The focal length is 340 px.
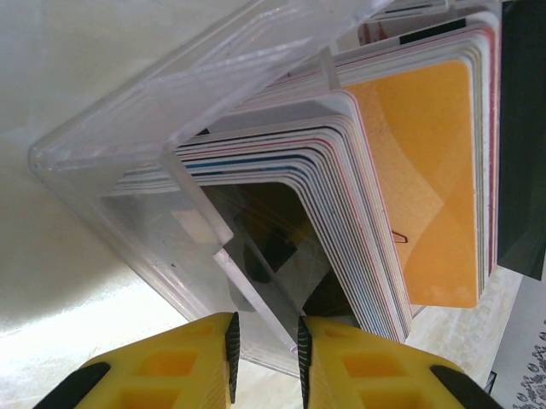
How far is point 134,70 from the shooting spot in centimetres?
8.7

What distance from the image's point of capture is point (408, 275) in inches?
3.93

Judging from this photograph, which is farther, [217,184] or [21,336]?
[21,336]

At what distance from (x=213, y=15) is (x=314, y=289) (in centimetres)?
8.1

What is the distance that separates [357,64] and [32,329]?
0.105 m

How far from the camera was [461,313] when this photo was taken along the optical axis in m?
0.346

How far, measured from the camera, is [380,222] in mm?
75

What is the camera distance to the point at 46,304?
0.294 feet

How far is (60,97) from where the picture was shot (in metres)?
0.079

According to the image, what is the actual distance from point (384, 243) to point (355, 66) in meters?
0.040

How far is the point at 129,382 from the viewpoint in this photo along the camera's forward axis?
5.8 cm

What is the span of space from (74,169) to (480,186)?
0.096m

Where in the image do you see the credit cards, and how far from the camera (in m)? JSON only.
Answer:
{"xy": [426, 179], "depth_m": 0.080}

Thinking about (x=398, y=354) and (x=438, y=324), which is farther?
(x=438, y=324)

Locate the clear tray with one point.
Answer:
(128, 153)

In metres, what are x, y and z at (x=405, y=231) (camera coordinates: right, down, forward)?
(0.037, 0.006, 0.090)

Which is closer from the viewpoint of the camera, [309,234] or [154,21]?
[309,234]

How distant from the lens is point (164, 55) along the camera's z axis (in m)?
0.091

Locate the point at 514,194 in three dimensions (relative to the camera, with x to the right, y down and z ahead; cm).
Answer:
(7.2, -0.4, 9.7)
